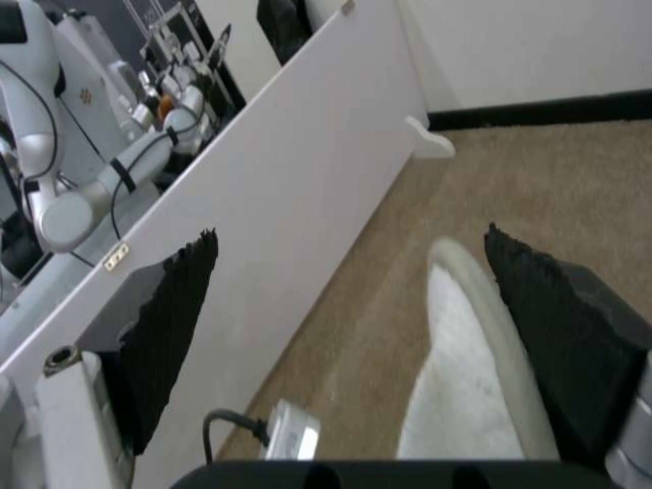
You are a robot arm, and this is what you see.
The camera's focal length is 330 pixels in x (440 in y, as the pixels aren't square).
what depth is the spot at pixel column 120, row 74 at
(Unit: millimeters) 2760
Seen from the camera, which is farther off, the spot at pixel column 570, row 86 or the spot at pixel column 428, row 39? spot at pixel column 428, row 39
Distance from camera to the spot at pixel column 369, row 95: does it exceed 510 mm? Yes
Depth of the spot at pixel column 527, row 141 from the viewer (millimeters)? 841
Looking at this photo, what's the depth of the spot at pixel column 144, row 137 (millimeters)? 886
